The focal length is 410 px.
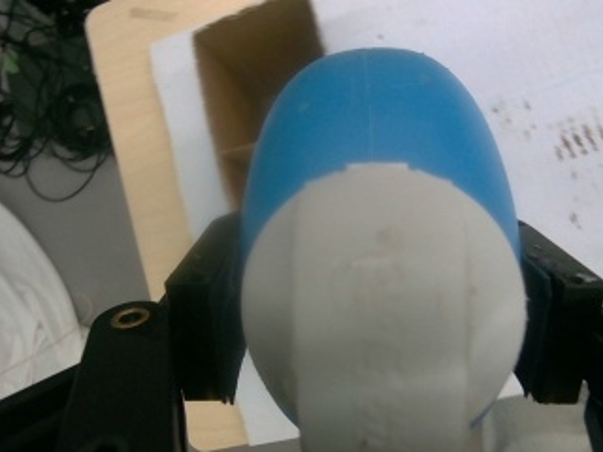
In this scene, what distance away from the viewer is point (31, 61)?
1300mm

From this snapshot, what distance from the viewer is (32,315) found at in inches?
51.08

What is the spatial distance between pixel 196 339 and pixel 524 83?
0.452 m

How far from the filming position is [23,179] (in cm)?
140.9

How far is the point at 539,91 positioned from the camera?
407mm

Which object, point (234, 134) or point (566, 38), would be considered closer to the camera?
point (234, 134)

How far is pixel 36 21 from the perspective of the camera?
129.0 cm

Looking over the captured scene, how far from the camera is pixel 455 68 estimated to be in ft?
1.407

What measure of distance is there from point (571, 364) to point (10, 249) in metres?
1.603

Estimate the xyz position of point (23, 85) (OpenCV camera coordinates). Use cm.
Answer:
(-86.3, -43.7, 132.0)

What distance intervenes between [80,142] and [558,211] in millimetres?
1311

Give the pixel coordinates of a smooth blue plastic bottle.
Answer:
[379, 155]

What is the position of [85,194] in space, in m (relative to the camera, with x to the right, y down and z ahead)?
(-0.685, -0.099, 1.343)

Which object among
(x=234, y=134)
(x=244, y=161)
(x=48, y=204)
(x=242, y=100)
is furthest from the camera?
(x=48, y=204)

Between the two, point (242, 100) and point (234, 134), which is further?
point (242, 100)

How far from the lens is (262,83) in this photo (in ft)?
1.415

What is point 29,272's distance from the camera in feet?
4.397

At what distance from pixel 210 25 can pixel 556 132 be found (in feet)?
1.141
